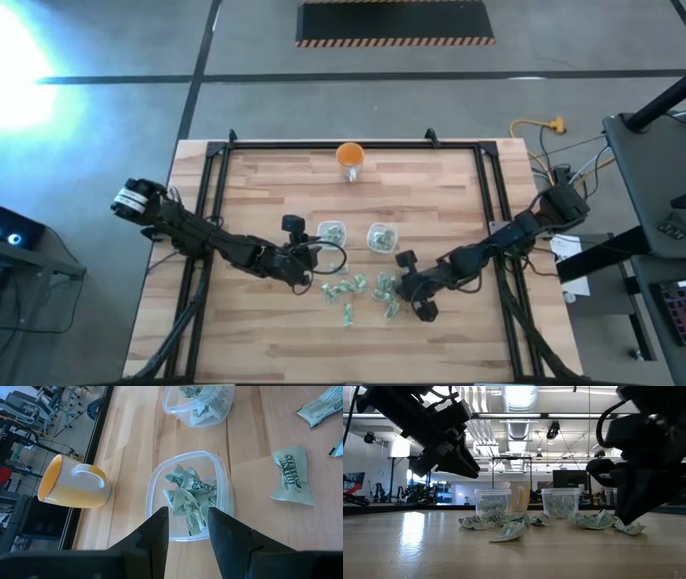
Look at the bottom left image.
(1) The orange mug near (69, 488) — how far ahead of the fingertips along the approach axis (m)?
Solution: 0.165 meters from the fingertips.
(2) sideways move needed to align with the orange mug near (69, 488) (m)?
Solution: Close to 0.179 meters to the left.
